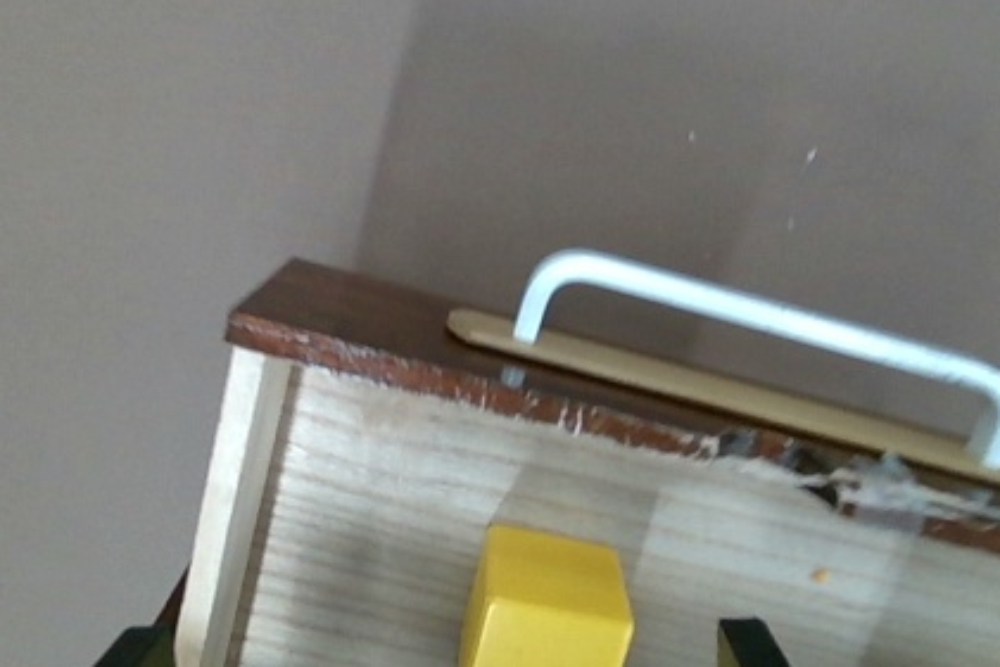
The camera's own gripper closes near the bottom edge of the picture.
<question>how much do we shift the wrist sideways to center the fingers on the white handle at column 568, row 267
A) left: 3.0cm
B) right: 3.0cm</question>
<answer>B</answer>
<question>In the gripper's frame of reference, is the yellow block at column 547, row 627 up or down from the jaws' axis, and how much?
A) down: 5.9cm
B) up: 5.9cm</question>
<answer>A</answer>
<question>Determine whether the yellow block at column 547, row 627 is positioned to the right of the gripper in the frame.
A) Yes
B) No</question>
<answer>A</answer>
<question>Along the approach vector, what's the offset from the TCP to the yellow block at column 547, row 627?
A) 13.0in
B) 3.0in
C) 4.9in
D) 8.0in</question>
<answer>C</answer>
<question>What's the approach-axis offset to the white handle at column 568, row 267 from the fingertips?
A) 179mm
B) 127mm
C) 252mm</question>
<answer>B</answer>
